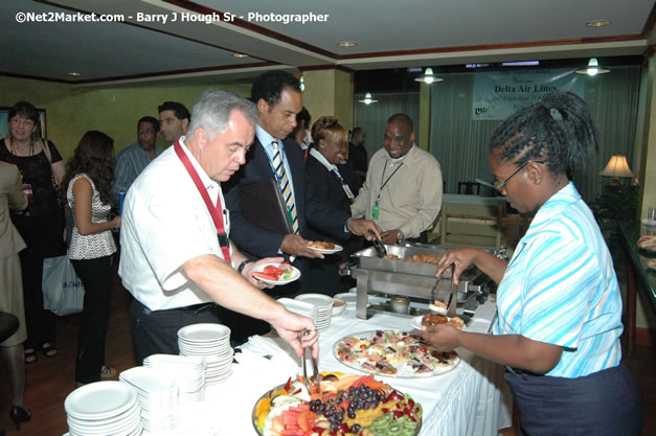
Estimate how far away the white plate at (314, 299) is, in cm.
187.6
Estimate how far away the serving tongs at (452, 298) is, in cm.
179.5
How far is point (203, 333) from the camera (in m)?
1.355
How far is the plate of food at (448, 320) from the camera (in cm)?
167.5
